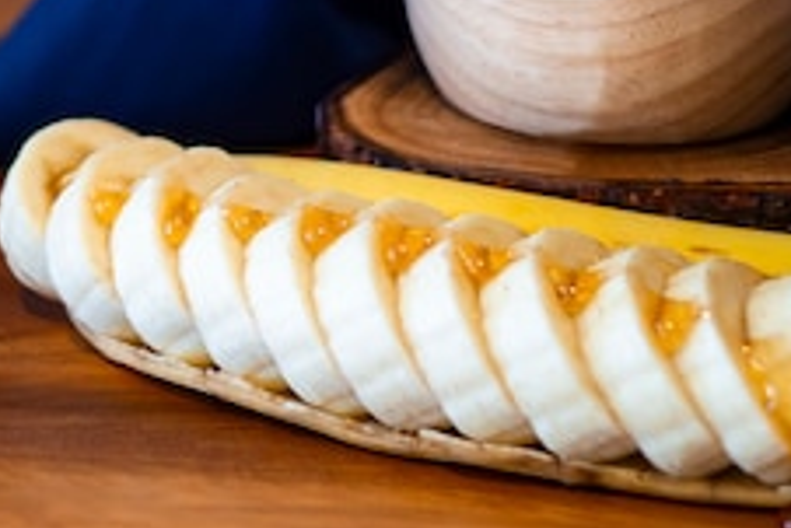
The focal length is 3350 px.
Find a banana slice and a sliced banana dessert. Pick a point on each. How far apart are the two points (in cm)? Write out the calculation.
Banana slice: pixel (645, 361), depth: about 52.4 cm
Sliced banana dessert: pixel (523, 323), depth: about 53.1 cm
Difference in the image plane: about 1.9 cm
Depth difference = 53.1 - 52.4 = 0.7 cm
Distance = sqrt(difference in the image plane^2 + depth difference^2) = sqrt(1.9^2 + 0.7^2) = 2.0 cm
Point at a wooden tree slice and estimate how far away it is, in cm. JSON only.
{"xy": [768, 173], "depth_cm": 59.3}
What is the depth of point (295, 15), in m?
0.68
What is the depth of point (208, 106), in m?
0.68
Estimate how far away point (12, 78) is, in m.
0.69
